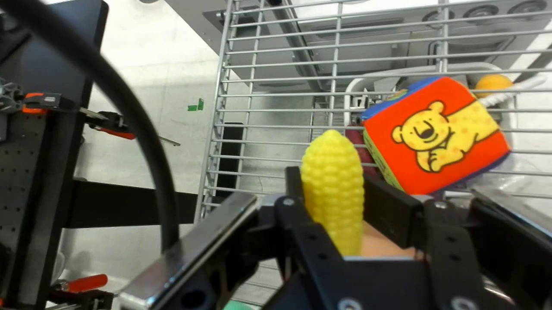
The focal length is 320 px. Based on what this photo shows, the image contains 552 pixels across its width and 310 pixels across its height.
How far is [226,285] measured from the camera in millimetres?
114

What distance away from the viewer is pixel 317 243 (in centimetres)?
9.1

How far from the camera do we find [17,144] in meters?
0.436

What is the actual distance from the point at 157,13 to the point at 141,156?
2.602 feet

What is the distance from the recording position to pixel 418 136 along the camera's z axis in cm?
24.6

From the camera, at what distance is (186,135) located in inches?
53.40

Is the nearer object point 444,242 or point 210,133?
point 444,242

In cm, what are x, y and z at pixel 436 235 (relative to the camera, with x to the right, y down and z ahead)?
(4.9, 2.4, 9.7)

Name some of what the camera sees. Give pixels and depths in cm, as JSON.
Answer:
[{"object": "corn cob", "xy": [332, 190], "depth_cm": 14.6}]

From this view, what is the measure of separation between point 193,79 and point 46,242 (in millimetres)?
1124

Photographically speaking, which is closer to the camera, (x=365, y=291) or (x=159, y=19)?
(x=365, y=291)

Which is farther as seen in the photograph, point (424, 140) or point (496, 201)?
point (424, 140)

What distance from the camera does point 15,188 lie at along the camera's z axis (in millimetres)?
421

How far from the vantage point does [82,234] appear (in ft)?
4.375

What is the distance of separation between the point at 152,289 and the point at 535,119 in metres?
1.059

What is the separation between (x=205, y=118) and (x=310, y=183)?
1247 mm

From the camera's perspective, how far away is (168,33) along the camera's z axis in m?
1.545

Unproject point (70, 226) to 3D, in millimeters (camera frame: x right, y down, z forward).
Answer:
(-332, 114, 512)
